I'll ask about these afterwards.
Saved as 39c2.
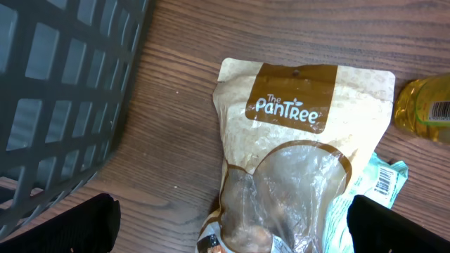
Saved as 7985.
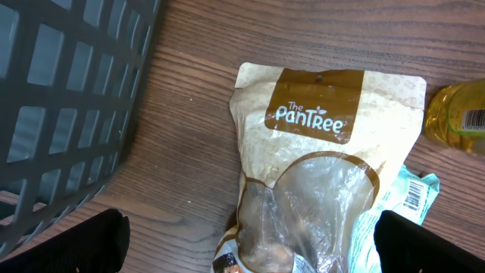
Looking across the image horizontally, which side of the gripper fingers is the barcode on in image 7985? right
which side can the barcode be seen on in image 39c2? right
